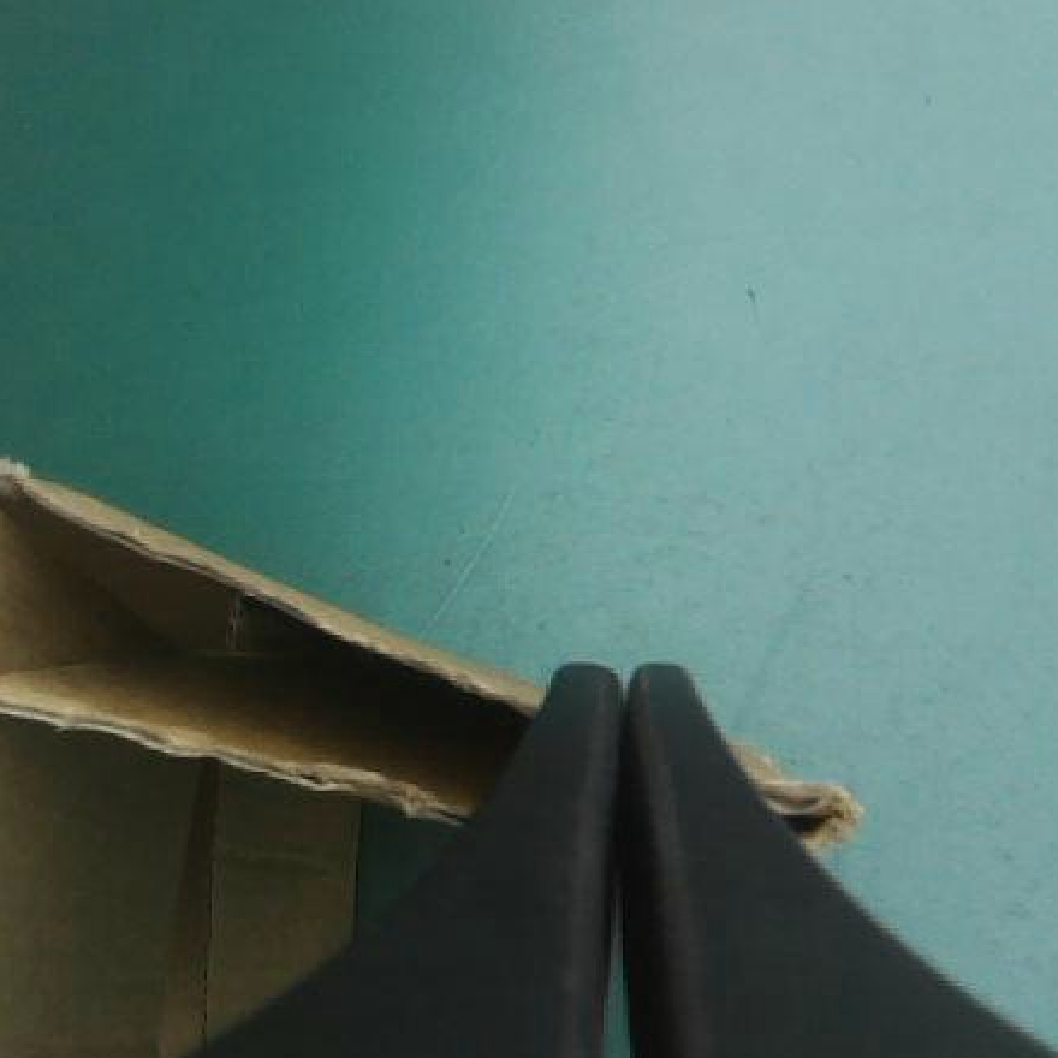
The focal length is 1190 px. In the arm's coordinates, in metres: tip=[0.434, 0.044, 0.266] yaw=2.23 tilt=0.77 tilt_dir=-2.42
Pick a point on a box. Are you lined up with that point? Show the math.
Box: pixel (85, 715)
Spot straight below the gripper: (649, 866)
Offset right in the picture ≈ -0.057 m
Offset up in the picture ≈ 0.003 m
Picture right, in the arm's axes = (cos(yaw), sin(yaw)) = (cos(2.23), sin(2.23)) = (-0.612, 0.790)
Picture up, in the arm's axes = (-sin(yaw), cos(yaw)) = (-0.790, -0.612)
Move = offset right · picture right + offset up · picture up = -0.057 · (-0.612, 0.790) + 0.003 · (-0.790, -0.612) = (0.033, -0.047) m
New position = tip + move = (0.434, 0.044) + (0.033, -0.047) = (0.467, -0.003) m
Distance to move = √(0.033² + (-0.047)²) = 0.057 m
Lined up (within 0.02 m)? 0.057 ≥ 0.02, so no
